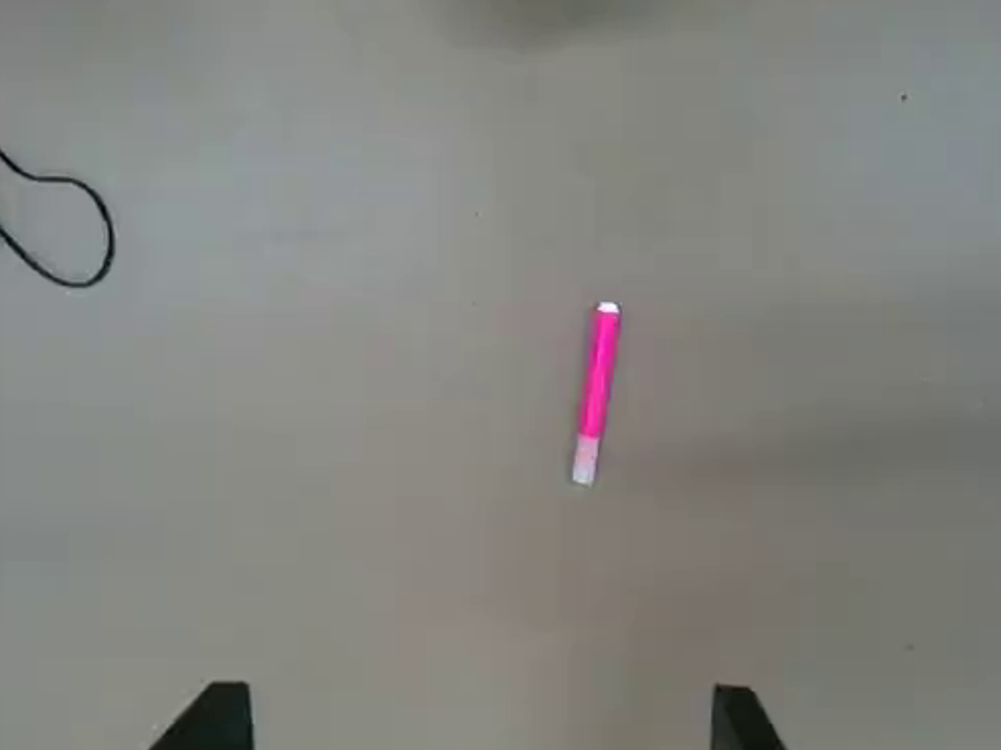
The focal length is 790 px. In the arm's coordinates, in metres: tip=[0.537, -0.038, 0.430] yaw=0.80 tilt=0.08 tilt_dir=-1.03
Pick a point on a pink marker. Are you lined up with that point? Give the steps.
Pink marker: at (602, 351)
Where the gripper would land: (538, 395)
Error right in the image ~ 0.046 m
Error up in the image ~ 0.033 m
Image right, in the arm's axes = (cos(yaw), sin(yaw)) = (cos(0.80), sin(0.80)) = (0.697, 0.717)
Image up, in the arm's axes = (-sin(yaw), cos(yaw)) = (-0.717, 0.697)
Move = error right * image right + error up * image up = 0.046 * (0.697, 0.717) + 0.033 * (-0.717, 0.697) = (0.008, 0.056) m
New position = tip + move = (0.537, -0.038) + (0.008, 0.056) = (0.545, 0.018) m
Length of the move = sqrt(0.008**2 + 0.056**2) = 0.057 m
Lined up (within 0.02 m)? 0.057 >= 0.02, so no
